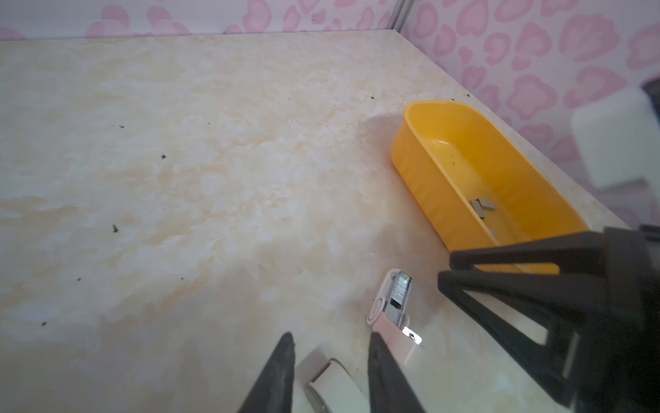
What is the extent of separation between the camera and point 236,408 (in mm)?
168

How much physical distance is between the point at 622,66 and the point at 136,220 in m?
0.762

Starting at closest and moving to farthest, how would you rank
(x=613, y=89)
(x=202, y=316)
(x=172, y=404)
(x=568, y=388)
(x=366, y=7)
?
1. (x=568, y=388)
2. (x=172, y=404)
3. (x=202, y=316)
4. (x=613, y=89)
5. (x=366, y=7)

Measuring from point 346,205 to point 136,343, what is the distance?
212mm

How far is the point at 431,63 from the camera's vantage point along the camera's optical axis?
603mm

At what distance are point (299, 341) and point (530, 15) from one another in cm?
69.9

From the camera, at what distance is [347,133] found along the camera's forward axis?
36.0 centimetres

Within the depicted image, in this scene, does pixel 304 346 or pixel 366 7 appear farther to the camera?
pixel 366 7

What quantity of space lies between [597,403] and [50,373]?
29.6 cm

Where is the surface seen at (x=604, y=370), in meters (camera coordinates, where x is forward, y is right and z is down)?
(0.106, 0.118, 0.065)

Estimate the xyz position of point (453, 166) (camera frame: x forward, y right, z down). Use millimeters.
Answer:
(386, 193, -59)

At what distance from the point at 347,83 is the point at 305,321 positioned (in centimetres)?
37.6

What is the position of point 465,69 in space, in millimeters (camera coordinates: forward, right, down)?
(613, 339, -318)

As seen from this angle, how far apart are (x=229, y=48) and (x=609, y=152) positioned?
17.89 inches

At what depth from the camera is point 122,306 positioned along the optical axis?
18.0 cm

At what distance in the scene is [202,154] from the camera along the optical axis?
270 mm

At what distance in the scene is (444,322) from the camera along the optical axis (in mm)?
245

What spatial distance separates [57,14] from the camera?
309 mm

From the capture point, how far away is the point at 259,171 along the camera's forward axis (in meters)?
0.280

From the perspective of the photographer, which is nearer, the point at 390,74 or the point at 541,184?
the point at 541,184

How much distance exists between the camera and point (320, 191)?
289mm

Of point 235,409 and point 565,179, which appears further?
point 565,179

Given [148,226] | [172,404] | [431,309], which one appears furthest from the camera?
[431,309]
